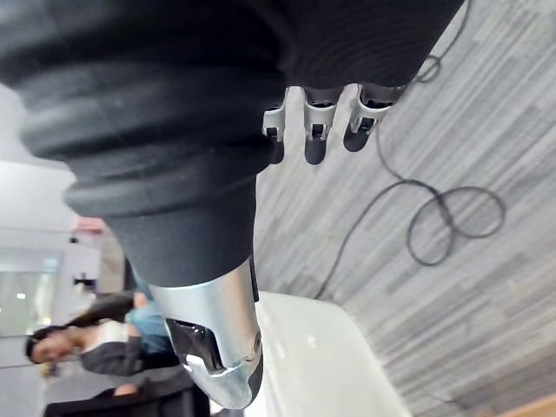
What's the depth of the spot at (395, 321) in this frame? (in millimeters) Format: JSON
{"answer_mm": 761}
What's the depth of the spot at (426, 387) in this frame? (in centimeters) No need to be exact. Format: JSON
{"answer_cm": 67}
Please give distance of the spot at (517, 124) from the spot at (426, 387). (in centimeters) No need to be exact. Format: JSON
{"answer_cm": 66}
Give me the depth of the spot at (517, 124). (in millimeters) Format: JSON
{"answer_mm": 542}
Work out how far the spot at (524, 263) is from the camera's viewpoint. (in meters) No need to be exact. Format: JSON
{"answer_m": 0.52}
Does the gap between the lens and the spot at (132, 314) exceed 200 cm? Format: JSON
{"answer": false}
